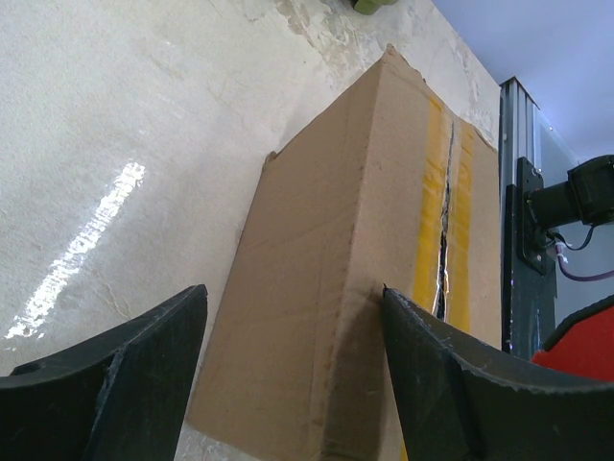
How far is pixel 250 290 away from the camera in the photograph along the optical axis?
0.218m

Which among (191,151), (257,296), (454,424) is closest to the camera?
(454,424)

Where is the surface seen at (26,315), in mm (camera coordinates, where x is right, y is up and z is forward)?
(-147, -42, 190)

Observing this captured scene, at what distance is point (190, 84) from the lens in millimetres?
284

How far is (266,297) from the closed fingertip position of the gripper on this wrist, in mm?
51

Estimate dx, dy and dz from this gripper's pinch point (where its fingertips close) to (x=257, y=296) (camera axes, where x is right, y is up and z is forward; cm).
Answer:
(-2.2, -1.0, 5.8)

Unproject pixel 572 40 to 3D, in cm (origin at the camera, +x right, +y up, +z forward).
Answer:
(44.5, 33.1, 63.6)

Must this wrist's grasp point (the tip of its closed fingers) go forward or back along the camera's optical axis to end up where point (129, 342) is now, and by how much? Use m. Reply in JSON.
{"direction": "back", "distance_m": 0.060}

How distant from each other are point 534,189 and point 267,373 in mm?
606

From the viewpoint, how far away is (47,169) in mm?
212

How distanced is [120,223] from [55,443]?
0.189 meters

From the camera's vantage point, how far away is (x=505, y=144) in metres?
0.639

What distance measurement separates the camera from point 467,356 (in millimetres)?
81

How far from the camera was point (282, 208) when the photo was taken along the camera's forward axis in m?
0.228

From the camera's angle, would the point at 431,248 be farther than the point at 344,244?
Yes

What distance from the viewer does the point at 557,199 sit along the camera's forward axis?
1.782 feet

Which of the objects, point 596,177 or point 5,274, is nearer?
point 5,274

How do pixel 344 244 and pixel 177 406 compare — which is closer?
pixel 177 406

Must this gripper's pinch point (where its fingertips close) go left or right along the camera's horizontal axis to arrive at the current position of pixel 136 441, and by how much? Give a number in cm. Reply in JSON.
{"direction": "left", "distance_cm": 3.4}

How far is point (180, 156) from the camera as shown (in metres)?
0.264

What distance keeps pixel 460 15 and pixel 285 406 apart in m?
0.721

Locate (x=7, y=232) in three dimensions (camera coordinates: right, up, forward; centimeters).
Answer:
(-16.0, 0.0, 19.4)

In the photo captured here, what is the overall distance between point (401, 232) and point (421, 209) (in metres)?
0.022

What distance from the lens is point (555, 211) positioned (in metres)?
0.547

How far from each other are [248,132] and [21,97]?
0.487 feet

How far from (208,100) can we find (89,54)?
3.23 inches

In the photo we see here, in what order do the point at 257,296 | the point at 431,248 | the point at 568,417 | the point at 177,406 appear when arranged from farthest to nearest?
the point at 257,296
the point at 431,248
the point at 177,406
the point at 568,417
